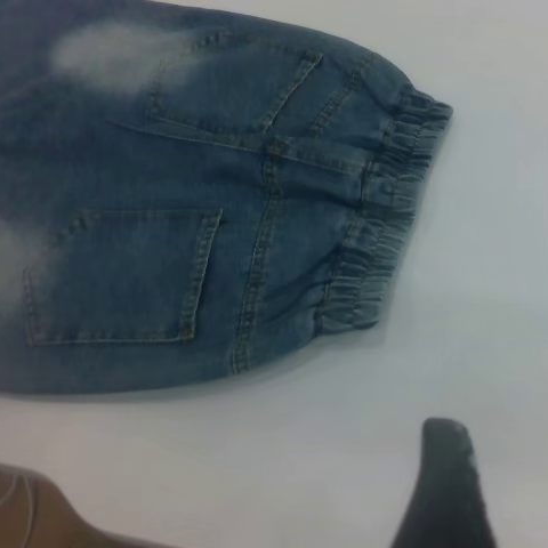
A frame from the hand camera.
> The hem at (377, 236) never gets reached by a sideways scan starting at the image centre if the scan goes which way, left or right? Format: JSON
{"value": "left"}
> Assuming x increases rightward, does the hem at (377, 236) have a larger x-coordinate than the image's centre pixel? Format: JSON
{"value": "yes"}
